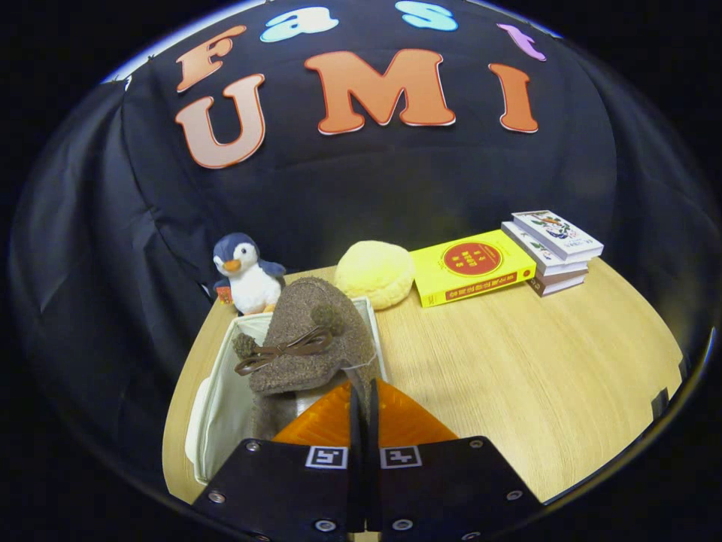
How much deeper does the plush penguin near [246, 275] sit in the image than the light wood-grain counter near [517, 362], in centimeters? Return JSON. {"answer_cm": 16.4}
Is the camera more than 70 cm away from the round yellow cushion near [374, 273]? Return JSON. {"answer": false}
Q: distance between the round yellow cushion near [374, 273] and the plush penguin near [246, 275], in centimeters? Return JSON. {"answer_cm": 27.2}
